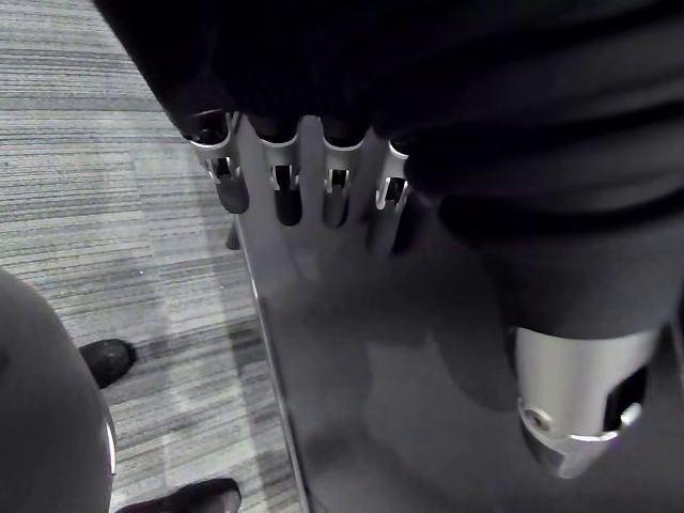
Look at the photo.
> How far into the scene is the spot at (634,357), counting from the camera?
61 mm
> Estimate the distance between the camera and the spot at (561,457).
79 mm
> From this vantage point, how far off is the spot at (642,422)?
70 mm
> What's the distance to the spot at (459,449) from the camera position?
131 mm
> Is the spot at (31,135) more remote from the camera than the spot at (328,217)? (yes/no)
Yes
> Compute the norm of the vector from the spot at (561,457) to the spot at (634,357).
35 mm
